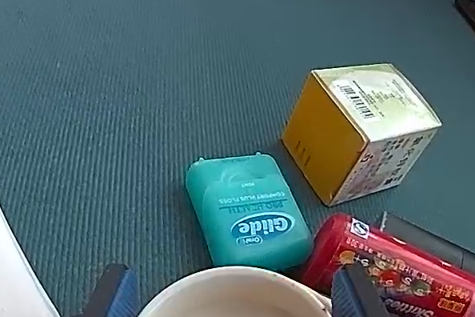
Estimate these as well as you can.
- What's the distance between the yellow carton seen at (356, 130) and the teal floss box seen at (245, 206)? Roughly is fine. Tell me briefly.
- They're about 5 cm apart.
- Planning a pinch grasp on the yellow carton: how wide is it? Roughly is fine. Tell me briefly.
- That'd be about 7 cm.
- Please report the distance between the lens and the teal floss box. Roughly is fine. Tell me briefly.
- Estimated at 18 cm.
